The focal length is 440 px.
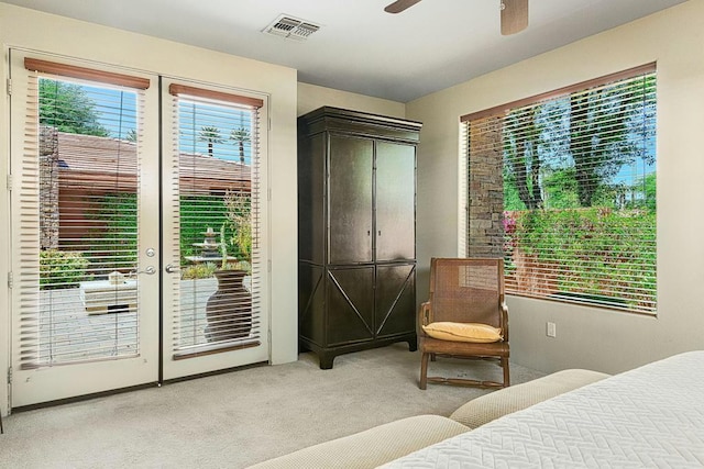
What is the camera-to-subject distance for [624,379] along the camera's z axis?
1.51 m

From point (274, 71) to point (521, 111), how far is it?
2255mm

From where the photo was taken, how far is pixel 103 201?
10.4ft

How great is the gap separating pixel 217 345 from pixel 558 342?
2821 mm

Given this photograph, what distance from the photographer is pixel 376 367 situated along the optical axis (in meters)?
3.87

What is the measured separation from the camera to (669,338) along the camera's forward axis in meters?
2.93

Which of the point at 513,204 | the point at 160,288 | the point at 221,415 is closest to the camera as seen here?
the point at 221,415

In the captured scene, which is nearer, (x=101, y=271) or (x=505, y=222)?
(x=101, y=271)

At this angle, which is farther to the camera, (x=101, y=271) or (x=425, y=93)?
(x=425, y=93)

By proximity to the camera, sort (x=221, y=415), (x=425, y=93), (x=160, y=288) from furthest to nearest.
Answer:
(x=425, y=93) → (x=160, y=288) → (x=221, y=415)

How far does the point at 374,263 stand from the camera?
417 cm

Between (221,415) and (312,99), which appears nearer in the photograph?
(221,415)

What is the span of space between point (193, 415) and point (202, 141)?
6.86ft

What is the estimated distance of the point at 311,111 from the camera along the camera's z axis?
4.21 metres

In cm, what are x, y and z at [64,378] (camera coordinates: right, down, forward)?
(-199, 100, 302)

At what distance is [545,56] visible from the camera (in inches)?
144

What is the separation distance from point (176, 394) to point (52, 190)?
1678 mm

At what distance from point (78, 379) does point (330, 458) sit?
2539 millimetres

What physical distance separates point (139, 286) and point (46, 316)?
60 centimetres

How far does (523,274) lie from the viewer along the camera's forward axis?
3941 mm

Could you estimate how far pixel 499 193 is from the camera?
414 centimetres

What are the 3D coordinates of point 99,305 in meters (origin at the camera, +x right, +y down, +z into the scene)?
(-1.83, 0.52, 3.16)

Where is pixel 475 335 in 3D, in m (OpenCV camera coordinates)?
(0.92, 0.75, 3.25)
